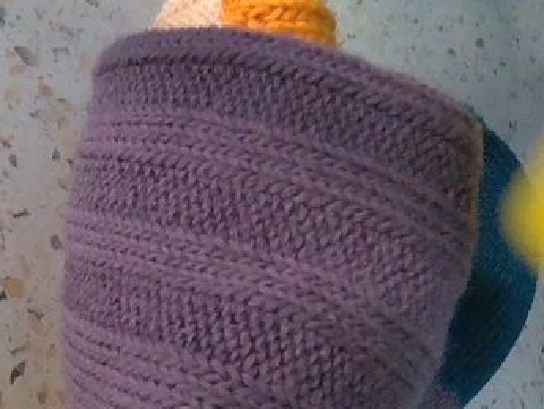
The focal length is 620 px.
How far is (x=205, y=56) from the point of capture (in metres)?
0.069

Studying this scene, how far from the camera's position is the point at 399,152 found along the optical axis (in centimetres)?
7.0

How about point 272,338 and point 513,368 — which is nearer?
point 272,338

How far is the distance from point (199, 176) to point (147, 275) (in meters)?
0.012

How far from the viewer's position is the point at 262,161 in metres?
0.066

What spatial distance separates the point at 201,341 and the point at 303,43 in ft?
0.110

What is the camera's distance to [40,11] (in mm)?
111

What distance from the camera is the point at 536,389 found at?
0.186m

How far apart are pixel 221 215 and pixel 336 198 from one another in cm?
1.2

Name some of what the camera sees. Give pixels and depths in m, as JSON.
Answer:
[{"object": "navy-toed sock", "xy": [253, 286], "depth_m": 0.063}]

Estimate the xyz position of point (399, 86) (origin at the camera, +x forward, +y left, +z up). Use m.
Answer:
(0.071, -0.014, 0.013)

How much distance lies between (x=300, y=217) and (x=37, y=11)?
0.240 ft

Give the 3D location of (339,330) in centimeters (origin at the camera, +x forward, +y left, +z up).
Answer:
(6.4, -0.7, -1.3)

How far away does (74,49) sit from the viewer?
0.114 m

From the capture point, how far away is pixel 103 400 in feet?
0.206

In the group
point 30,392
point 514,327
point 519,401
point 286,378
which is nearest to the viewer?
point 286,378

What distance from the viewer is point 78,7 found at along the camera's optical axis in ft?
0.382

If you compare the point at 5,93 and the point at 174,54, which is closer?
the point at 174,54
